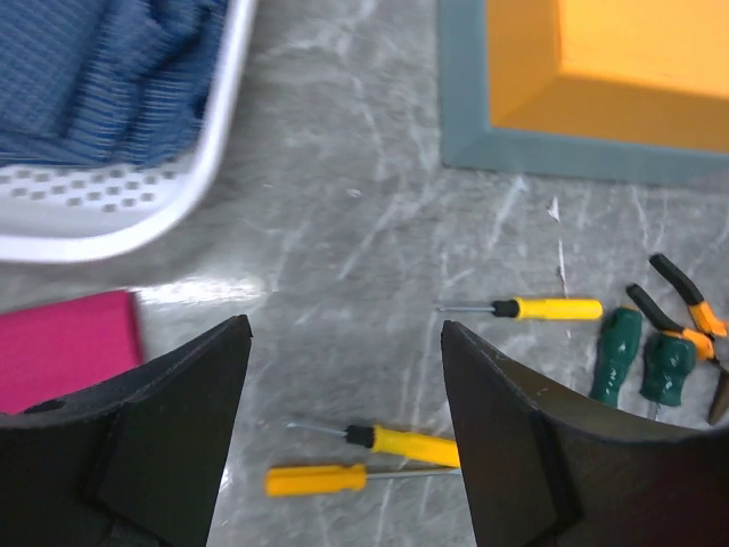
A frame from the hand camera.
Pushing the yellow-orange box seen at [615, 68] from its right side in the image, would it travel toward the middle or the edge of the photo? the middle
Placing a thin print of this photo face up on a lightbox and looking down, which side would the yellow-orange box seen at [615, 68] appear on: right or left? right
